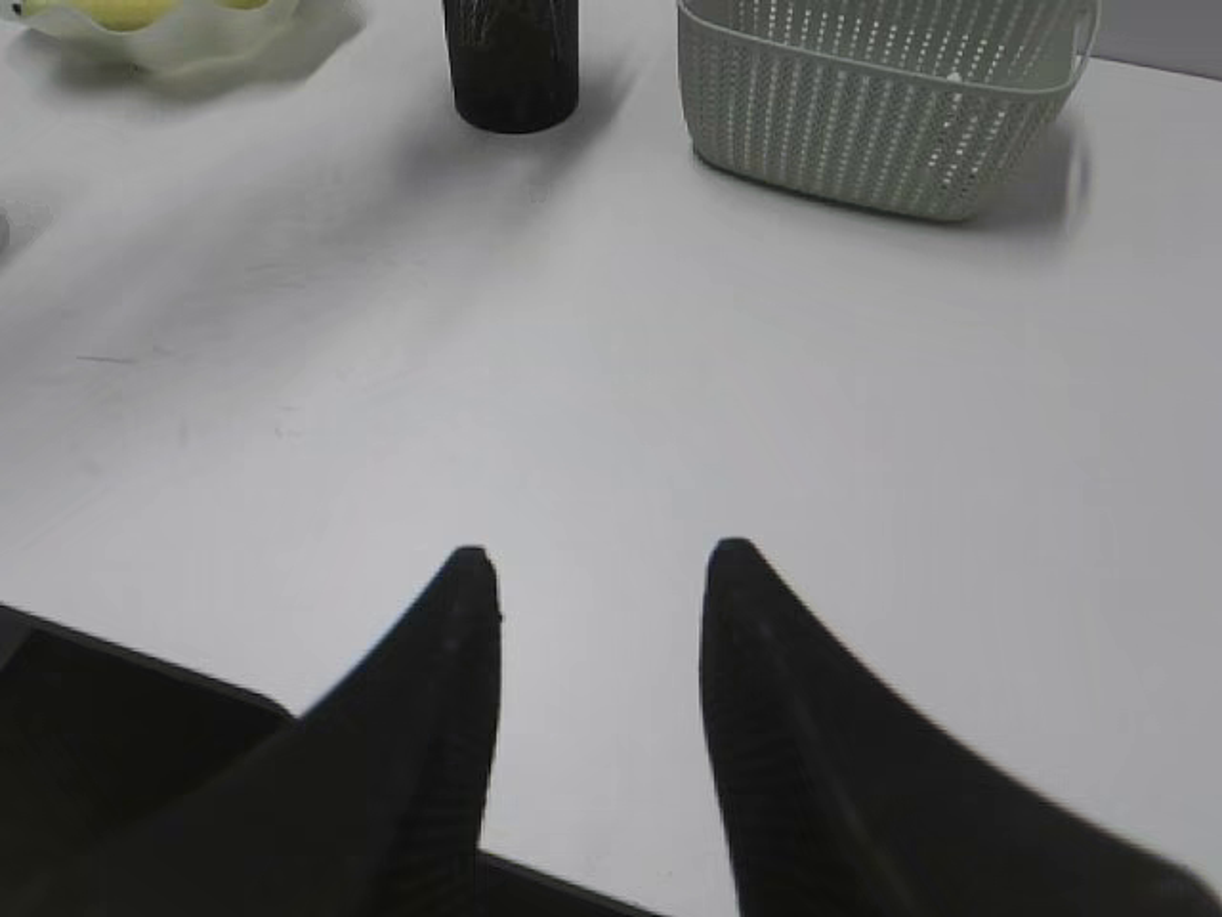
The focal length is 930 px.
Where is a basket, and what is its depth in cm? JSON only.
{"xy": [902, 106], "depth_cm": 44.6}
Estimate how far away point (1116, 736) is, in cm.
33.1
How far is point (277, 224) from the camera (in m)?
0.490
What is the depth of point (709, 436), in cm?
41.0
